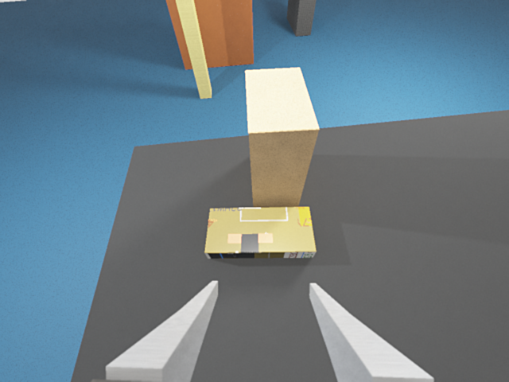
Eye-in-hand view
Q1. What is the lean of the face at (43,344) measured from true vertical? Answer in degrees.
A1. 90 deg

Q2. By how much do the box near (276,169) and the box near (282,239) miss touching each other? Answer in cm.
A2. 0.9 cm

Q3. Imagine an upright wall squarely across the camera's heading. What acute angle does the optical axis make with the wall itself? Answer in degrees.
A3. 34 deg

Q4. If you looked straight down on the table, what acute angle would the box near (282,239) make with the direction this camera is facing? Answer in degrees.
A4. 88 deg

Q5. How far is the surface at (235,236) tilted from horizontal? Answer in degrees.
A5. 0 deg

